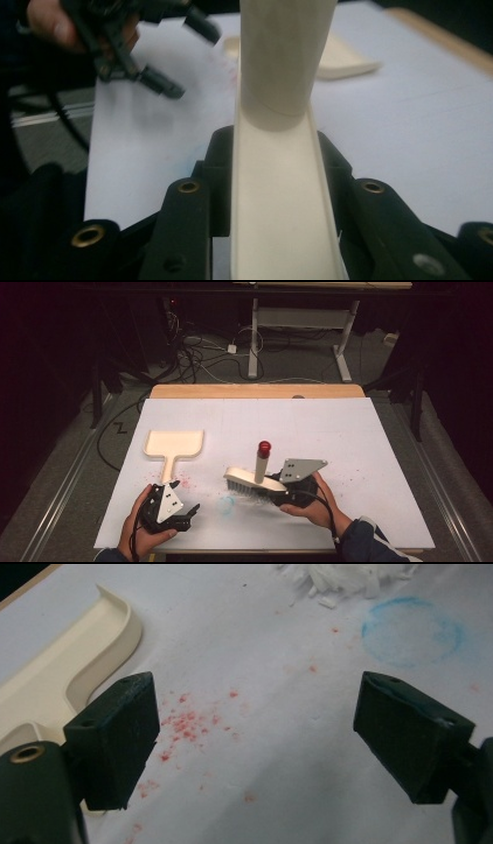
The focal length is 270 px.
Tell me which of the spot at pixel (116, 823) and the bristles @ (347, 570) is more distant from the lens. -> bristles @ (347, 570)
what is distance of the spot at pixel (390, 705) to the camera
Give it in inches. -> 3.0
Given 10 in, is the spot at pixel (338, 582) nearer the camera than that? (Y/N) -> Y
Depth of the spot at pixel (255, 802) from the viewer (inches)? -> 4.7
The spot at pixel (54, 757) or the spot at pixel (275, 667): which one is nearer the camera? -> spot at pixel (54, 757)
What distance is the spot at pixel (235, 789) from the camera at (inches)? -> 4.9
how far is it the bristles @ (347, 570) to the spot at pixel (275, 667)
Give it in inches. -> 3.2
